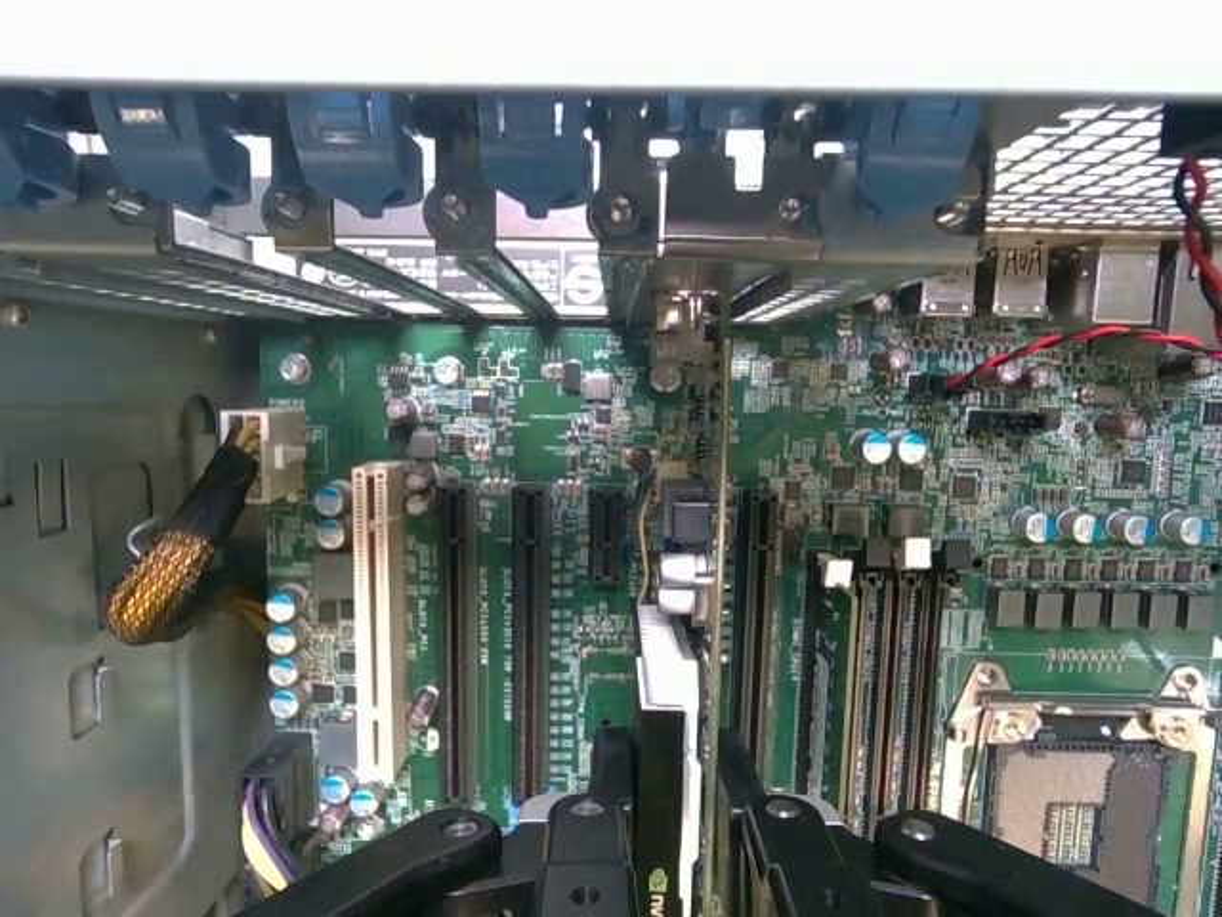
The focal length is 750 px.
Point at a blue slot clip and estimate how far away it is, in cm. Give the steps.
Position in the image: (537, 144)
Edges: (482, 157), (589, 150)
Span in the image = √((589 − 482)² + (157 − 150)²) = 107 px
Actual span ≈ 1.2 cm
Depth = focal length × actual span / span in the image = 750 × 1.2 / 107 = 8.4 cm
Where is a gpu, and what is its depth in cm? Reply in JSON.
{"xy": [682, 575], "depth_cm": 14.8}
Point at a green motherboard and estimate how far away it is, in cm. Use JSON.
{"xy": [556, 383], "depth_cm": 20.2}
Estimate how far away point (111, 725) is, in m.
0.158
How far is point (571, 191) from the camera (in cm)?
8.5
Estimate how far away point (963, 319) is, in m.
0.198
